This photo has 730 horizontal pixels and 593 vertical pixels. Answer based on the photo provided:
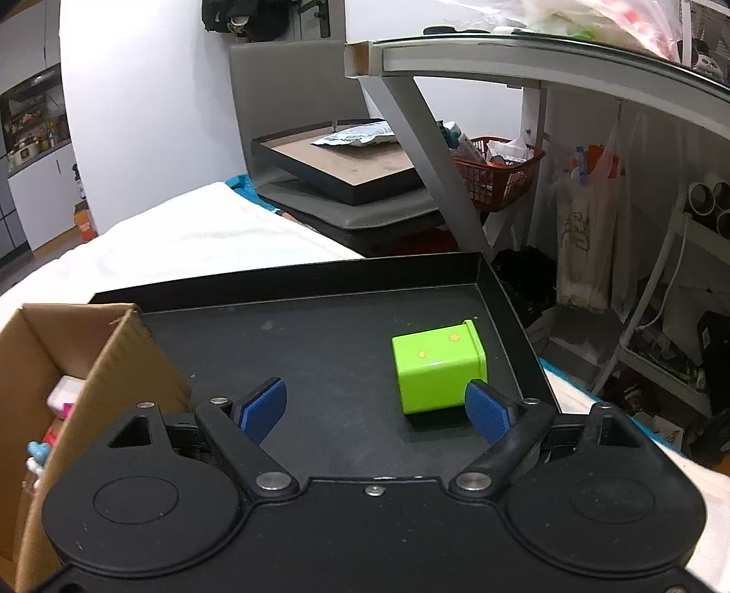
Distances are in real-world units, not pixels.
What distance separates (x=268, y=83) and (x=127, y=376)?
828 mm

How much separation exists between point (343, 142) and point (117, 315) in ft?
2.041

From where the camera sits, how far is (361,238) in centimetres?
50.0

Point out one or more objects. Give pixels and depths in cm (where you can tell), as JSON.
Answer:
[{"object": "tray", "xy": [320, 338], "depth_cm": 26.6}, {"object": "red basket", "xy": [497, 178], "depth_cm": 45.7}, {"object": "glass desk", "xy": [525, 59]}, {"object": "lime green box", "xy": [438, 365], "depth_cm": 18.1}, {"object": "black framed board", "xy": [347, 169], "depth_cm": 63.7}, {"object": "cardboard box", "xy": [114, 365], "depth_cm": 13.1}]

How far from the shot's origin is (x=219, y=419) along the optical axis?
7.8cm

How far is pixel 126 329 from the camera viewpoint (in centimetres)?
14.3

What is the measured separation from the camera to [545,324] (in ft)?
2.104

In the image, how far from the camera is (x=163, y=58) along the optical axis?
0.998 m

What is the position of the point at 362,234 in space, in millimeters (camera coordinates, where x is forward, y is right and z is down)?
(498, -18, -97)

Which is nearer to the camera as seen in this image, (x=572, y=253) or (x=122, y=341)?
(x=122, y=341)

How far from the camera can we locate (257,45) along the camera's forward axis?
0.653 m

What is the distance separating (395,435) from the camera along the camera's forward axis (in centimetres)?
19.8

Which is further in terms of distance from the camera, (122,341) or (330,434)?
(330,434)

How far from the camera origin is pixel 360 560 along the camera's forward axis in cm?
3.9

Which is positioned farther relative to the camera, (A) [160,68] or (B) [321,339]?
(A) [160,68]

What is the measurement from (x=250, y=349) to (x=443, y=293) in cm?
17.1

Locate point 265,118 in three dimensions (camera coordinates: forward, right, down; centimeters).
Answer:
(72.5, -27.1, -45.0)

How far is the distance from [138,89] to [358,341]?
5.201 ft
